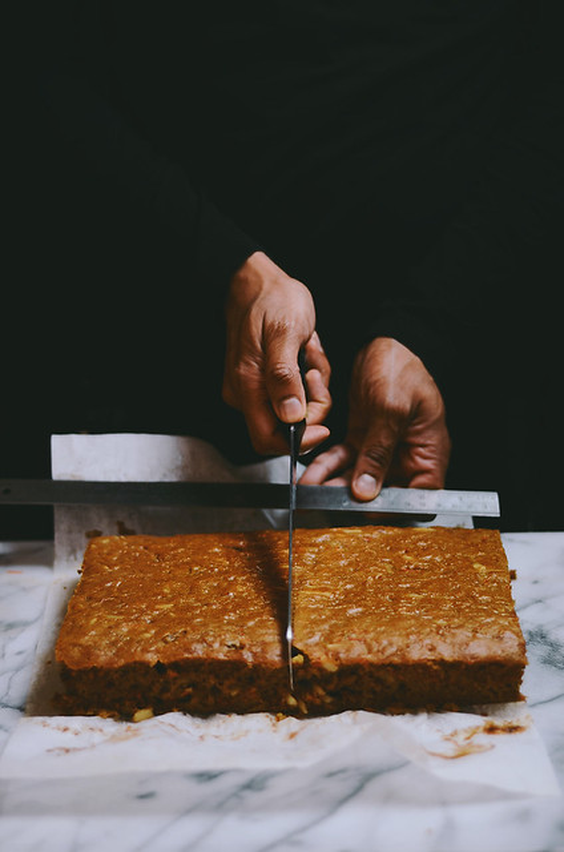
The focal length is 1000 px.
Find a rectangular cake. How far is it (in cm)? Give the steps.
Pixel: (339, 622)
Edges: (60, 630), (515, 618)
Span in pixels = √((515 − 60)² + (630 − 618)²) = 455 px
Physical span ≈ 29.1 cm
Distance = focal length × physical span / span in pixels = 1000 × 29.1 / 455 = 64.0 cm
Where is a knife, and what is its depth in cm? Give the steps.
Pixel: (291, 507)
Edges: (291, 691), (294, 425)
Span in pixels = √((294 − 291)² + (691 − 425)²) = 266 px
Physical span ≈ 19.7 cm
Distance = focal length × physical span / span in pixels = 1000 × 19.7 / 266 = 74.1 cm
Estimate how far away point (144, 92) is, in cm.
83.9
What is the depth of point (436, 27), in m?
0.838
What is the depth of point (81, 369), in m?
0.941
